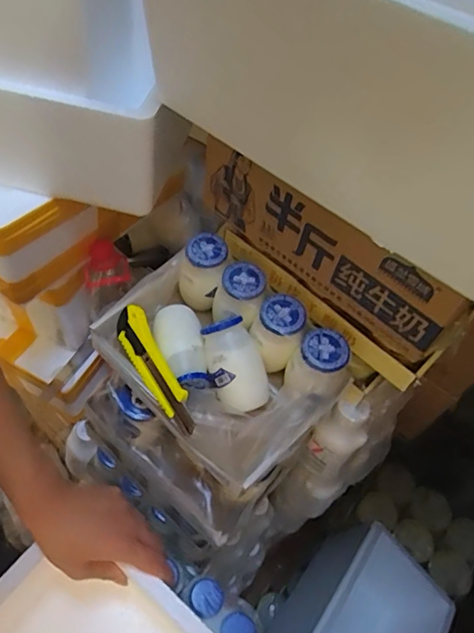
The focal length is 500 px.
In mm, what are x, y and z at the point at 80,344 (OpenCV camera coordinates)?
(-259, 47, 806)

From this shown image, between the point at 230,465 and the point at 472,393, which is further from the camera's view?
the point at 472,393

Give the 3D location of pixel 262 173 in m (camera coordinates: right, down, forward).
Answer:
(0.022, -0.131, 0.463)

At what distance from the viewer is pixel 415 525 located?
1.12 metres

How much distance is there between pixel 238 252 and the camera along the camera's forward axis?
597 millimetres

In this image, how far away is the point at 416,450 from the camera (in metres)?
1.56

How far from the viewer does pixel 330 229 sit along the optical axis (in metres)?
0.45

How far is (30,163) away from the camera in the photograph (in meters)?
0.53

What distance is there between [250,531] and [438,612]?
1.644 feet

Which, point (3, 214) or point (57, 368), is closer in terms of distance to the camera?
point (3, 214)

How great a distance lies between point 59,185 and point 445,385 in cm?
57.8

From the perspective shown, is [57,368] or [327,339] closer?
[327,339]

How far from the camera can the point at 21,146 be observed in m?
0.52

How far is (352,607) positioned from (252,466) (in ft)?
2.67

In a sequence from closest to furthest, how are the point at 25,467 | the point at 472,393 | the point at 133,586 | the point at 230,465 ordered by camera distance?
the point at 25,467
the point at 230,465
the point at 133,586
the point at 472,393

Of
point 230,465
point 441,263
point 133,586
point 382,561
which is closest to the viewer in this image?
point 441,263

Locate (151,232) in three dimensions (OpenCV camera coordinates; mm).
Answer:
(-146, -142, 837)

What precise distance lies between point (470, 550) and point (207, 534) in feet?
2.67

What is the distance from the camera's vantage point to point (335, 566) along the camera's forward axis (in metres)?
1.16

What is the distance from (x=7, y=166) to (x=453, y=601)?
1132 millimetres

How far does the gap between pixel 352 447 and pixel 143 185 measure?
391 mm

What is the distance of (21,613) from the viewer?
552mm

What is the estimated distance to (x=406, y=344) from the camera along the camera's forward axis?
1.554 feet
